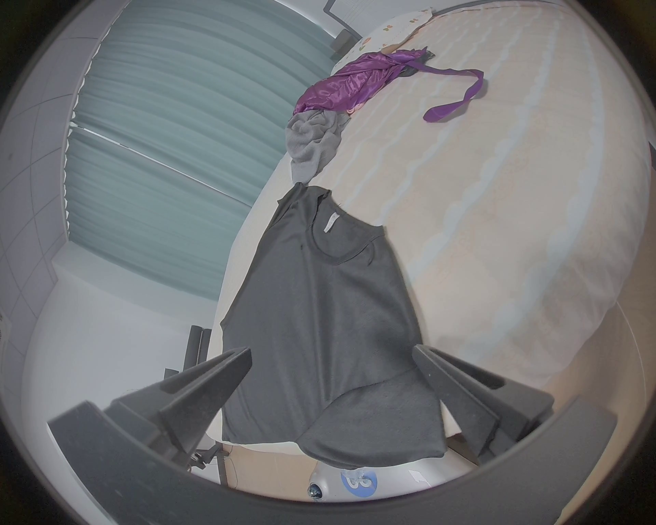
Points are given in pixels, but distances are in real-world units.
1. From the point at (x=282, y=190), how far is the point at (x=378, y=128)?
approx. 45.5 cm
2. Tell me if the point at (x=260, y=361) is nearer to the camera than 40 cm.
yes
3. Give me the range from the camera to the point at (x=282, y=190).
approx. 63.4 cm
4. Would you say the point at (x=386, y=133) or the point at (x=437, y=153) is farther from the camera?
the point at (x=386, y=133)
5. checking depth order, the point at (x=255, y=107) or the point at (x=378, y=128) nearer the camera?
the point at (x=378, y=128)
